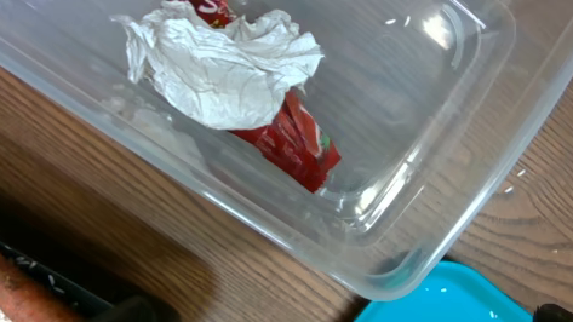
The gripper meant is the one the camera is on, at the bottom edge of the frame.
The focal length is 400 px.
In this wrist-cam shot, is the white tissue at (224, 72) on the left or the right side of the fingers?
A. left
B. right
A
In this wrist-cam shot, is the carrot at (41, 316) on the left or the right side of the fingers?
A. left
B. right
A
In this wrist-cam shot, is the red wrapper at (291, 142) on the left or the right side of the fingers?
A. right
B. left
B
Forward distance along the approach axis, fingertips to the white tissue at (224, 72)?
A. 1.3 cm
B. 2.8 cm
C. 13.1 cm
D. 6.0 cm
C
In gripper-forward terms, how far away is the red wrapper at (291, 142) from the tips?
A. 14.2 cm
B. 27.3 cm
A
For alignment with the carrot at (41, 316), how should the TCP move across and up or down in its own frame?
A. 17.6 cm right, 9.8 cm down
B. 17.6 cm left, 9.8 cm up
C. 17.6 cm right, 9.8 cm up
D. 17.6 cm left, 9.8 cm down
D
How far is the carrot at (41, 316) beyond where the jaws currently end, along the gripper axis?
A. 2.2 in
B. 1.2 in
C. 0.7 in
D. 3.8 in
D
